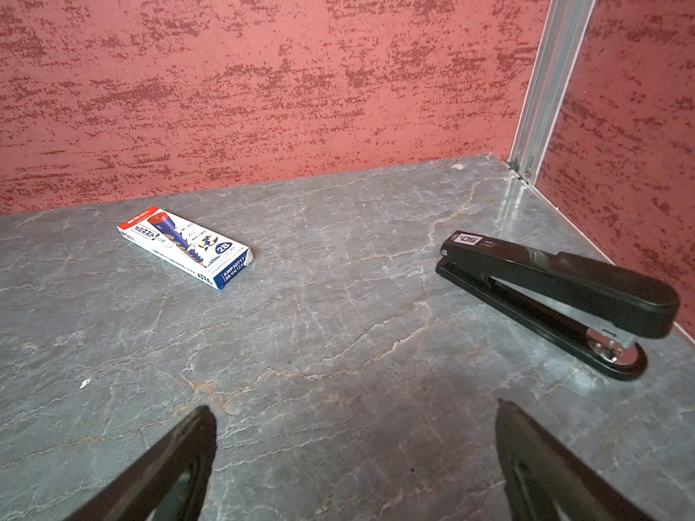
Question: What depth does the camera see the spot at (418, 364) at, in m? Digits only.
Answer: 0.21

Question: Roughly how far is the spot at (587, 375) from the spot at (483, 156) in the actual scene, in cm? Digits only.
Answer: 32

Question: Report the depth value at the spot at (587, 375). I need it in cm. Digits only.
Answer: 20

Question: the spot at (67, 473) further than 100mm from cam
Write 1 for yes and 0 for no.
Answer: 1

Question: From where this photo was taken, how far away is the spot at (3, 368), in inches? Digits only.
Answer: 10

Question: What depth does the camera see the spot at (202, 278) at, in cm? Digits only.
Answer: 29

